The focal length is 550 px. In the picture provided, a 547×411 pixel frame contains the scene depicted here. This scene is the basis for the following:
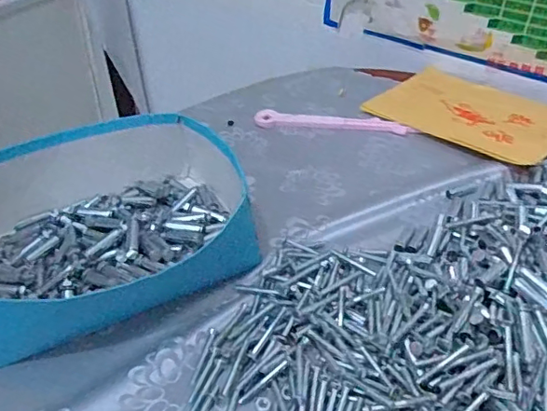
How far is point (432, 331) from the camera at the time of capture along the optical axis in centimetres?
47.8

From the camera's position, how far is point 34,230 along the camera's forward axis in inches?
23.04

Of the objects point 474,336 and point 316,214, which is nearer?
point 474,336

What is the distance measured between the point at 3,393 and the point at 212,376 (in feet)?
0.591

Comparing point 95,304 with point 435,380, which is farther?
point 95,304

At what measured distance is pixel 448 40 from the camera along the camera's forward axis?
2.894 feet

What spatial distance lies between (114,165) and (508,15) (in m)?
0.602

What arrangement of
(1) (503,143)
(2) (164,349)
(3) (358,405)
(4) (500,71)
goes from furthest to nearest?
(4) (500,71) > (1) (503,143) > (2) (164,349) > (3) (358,405)

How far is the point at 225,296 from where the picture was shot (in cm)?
55.5

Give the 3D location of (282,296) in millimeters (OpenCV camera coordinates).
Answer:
(9, 88, 533)

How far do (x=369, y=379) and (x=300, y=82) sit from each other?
0.562 meters

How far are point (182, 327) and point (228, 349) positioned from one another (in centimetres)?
5.3

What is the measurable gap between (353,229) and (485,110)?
0.342 m

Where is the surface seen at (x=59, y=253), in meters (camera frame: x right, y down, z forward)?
(-0.225, 0.050, 0.564)

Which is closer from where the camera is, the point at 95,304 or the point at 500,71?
the point at 95,304

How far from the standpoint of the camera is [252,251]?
576 mm

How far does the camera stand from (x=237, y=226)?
1.824 feet

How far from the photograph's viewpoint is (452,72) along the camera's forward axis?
2.969ft

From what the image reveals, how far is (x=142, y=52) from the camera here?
134.3 cm

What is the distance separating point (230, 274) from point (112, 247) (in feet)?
0.405

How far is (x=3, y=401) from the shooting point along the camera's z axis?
451mm

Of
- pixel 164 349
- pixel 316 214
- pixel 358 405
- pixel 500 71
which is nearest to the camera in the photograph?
pixel 358 405

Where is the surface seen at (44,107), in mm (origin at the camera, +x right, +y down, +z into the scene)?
(-563, -240, 1317)
